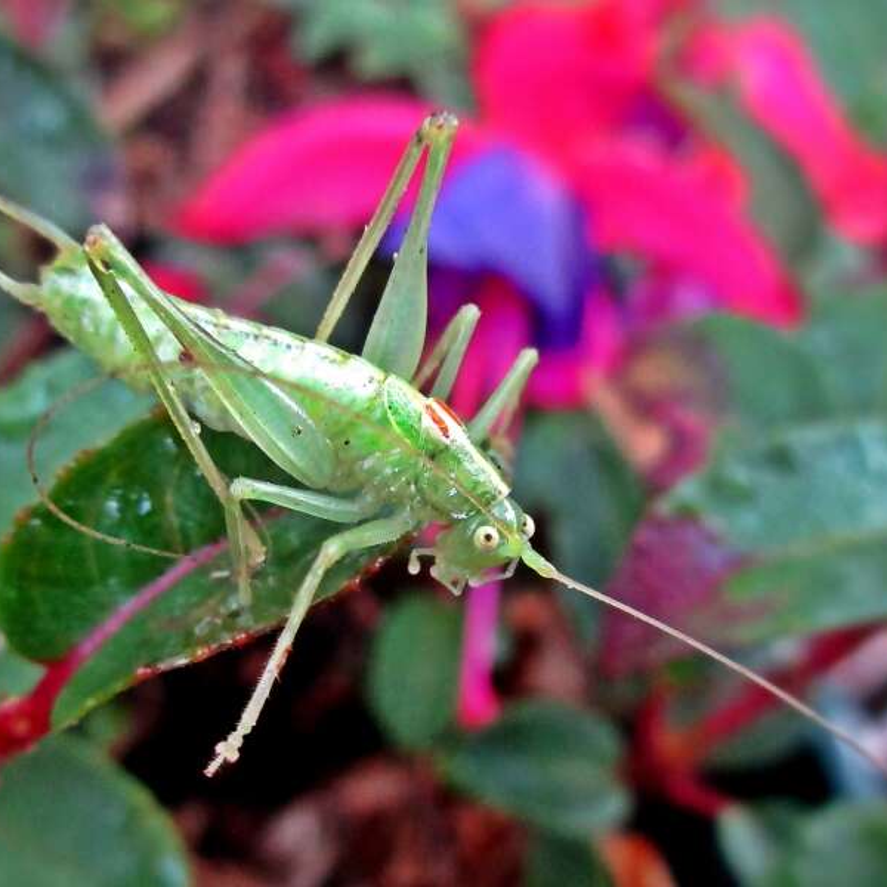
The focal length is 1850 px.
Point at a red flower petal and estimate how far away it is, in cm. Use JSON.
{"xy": [309, 170], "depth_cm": 7.4}
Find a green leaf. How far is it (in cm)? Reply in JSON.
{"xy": [107, 574], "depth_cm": 5.0}
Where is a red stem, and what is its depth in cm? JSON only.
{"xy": [43, 697], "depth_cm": 5.0}
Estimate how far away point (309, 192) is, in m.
0.07
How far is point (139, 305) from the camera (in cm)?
5.6
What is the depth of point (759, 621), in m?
0.06
